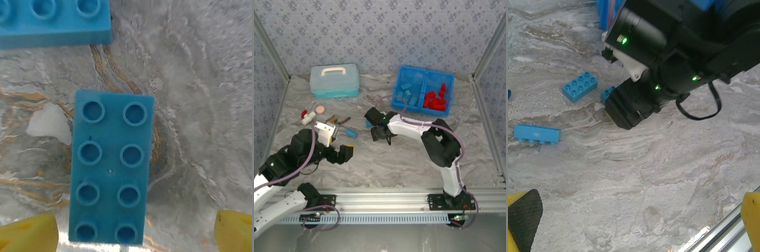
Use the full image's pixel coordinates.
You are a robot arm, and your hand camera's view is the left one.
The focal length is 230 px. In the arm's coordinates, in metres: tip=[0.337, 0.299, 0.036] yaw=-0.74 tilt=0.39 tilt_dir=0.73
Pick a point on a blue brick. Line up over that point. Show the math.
Blue brick: pixel (112, 168)
Spot straight below the gripper: (136, 223)
Offset right in the image ≈ -0.009 m
Offset up in the image ≈ 0.023 m
Image right, in the arm's axes = (cos(yaw), sin(yaw)) = (cos(-0.74), sin(-0.74)) = (0.738, -0.674)
Image up, in the arm's axes = (-sin(yaw), cos(yaw)) = (0.674, 0.738)
Move = offset right * image right + offset up * image up = -0.009 * (0.738, -0.674) + 0.023 * (0.674, 0.738) = (0.009, 0.023) m
Target = tip + move = (0.337, 0.299) + (0.009, 0.023) = (0.346, 0.322) m
Length of the move = sqrt(0.009^2 + 0.023^2) = 0.025 m
Lined up to begin with (within 0.02 m)? 0.025 >= 0.02, so no
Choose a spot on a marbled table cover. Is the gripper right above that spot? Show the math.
Marbled table cover: pixel (251, 100)
Spot straight below the gripper: (136, 223)
Offset right in the image ≈ 0.059 m
Offset up in the image ≈ 0.050 m
Image right, in the arm's axes = (cos(yaw), sin(yaw)) = (cos(-0.74), sin(-0.74)) = (0.738, -0.674)
Image up, in the arm's axes = (-sin(yaw), cos(yaw)) = (0.674, 0.738)
Move = offset right * image right + offset up * image up = 0.059 * (0.738, -0.674) + 0.050 * (0.674, 0.738) = (0.077, -0.003) m
Target = tip + move = (0.337, 0.299) + (0.077, -0.003) = (0.414, 0.296) m
Length of the move = sqrt(0.077^2 + (-0.003)^2) = 0.077 m
Lined up (within 0.02 m)? 0.077 >= 0.02, so no
